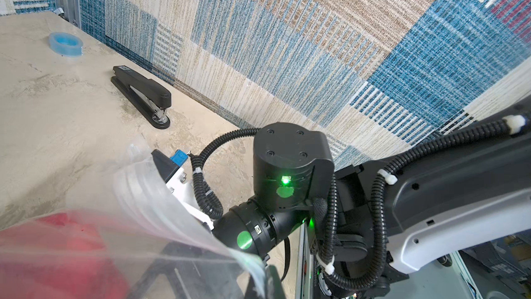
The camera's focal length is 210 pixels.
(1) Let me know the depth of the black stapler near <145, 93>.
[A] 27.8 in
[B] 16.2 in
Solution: B
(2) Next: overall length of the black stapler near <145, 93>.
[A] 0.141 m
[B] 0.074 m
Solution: A
